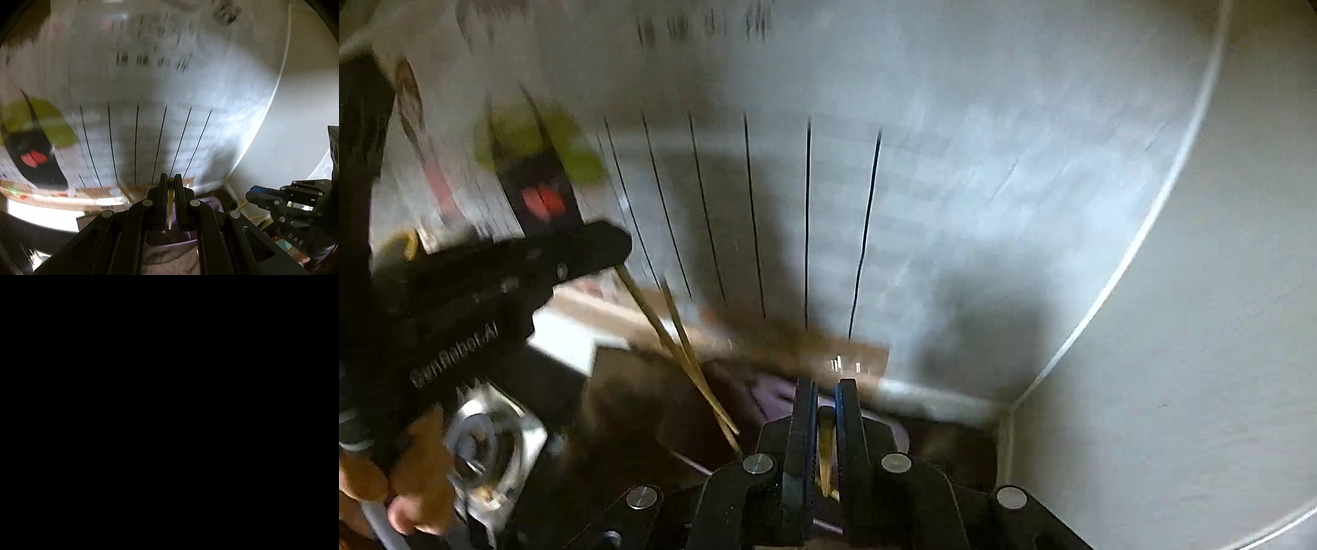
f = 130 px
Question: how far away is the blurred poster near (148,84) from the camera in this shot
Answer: 6.1 in

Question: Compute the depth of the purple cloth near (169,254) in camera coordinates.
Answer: 9.6 in

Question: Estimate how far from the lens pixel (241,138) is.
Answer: 11.7 in

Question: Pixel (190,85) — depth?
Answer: 6.7 in

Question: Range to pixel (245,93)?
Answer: 8.2 in

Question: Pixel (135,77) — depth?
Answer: 5.6 in

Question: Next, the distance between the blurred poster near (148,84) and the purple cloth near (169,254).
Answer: 14.7 in

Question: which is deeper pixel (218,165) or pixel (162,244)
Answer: pixel (218,165)

